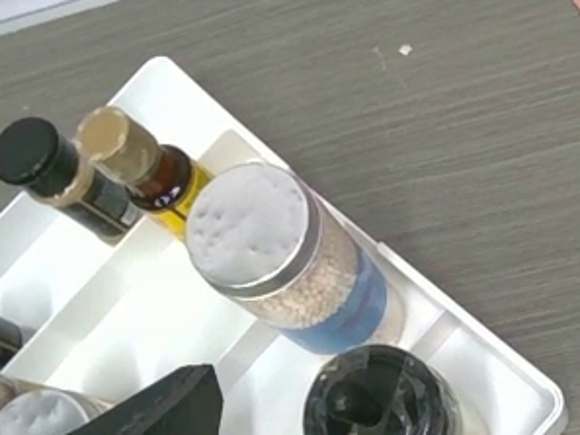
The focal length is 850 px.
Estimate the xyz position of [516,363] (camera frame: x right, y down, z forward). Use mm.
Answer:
(112, 72, 402)

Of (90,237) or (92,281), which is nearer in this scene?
(92,281)

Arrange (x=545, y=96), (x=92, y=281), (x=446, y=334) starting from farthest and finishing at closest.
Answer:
(x=92, y=281) > (x=545, y=96) > (x=446, y=334)

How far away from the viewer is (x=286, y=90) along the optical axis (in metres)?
0.572

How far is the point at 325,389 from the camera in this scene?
1.167ft

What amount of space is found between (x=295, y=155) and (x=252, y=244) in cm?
20.2

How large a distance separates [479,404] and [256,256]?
0.541 ft

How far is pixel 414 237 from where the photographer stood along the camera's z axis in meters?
0.496

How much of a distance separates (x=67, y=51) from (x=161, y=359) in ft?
0.852

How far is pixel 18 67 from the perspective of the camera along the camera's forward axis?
67.2 centimetres

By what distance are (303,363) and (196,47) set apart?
24.9 centimetres

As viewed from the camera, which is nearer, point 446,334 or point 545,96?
point 446,334

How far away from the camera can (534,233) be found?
468mm

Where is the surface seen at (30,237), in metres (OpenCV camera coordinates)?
(-0.168, 0.014, 0.592)

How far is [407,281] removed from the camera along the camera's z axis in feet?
1.547

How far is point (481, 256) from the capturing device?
1.557 feet

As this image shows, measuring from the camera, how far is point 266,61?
587 millimetres

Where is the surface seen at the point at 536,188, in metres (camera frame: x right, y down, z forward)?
(0.143, -0.017, 0.478)

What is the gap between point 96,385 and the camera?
536 millimetres

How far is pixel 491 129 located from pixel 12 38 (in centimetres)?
38.3

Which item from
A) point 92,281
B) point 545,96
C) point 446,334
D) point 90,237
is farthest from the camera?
point 90,237

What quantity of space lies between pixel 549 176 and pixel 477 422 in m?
0.154
